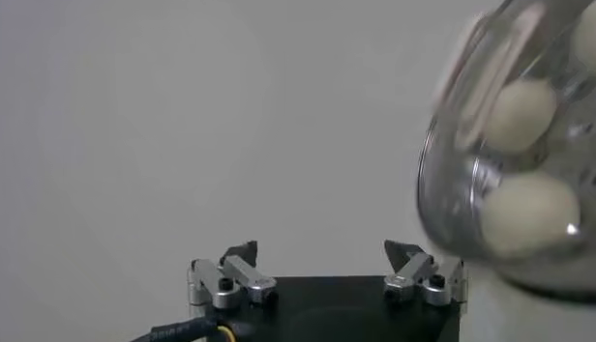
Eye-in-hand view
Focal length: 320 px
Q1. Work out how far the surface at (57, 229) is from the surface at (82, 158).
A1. ~16.1cm.

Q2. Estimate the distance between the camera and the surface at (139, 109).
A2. ~60.2cm.

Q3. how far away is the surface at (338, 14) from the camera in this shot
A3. ~54.8cm.

